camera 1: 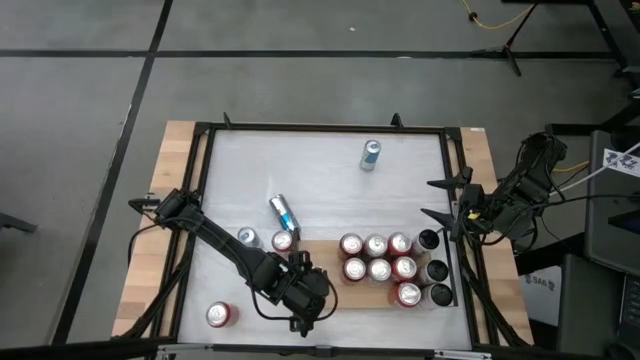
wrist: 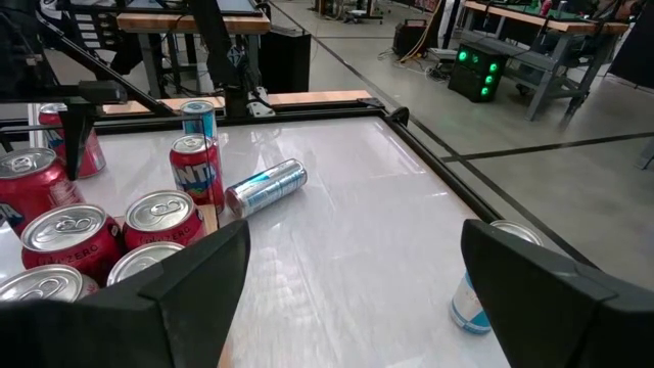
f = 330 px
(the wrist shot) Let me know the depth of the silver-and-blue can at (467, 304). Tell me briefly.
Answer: 37.9 cm from the camera.
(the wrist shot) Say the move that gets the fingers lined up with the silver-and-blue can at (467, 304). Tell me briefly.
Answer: Translate 15.3 cm to the right and 20.7 cm down.
